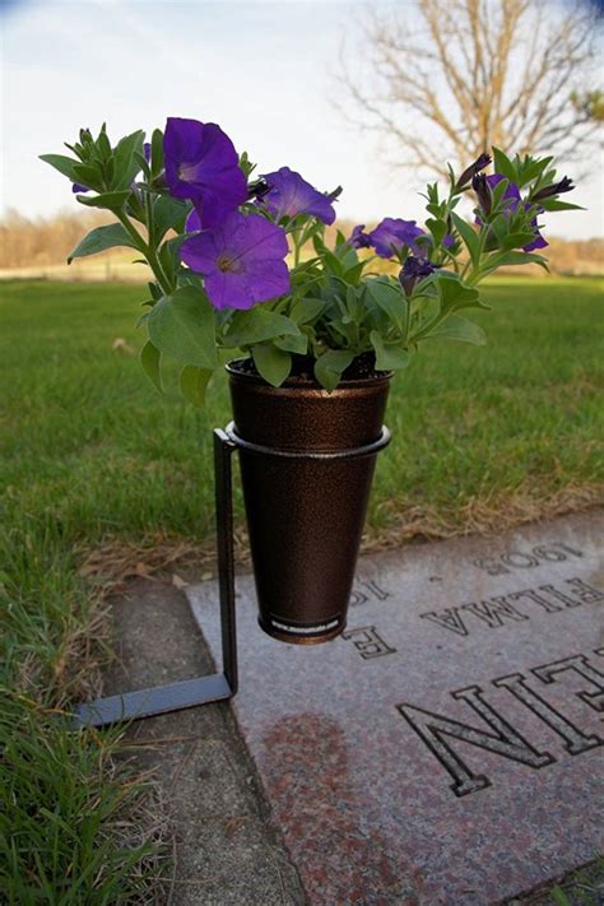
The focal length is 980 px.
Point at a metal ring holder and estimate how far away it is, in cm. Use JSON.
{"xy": [227, 598], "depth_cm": 74.2}
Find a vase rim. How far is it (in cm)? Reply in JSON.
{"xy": [305, 380], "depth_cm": 64.7}
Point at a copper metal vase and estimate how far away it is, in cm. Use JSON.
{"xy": [306, 495], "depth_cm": 67.2}
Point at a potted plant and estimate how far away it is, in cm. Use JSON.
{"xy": [298, 324], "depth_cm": 63.0}
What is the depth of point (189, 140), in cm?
52.7
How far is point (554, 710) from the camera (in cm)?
73.6
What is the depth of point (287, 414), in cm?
64.3
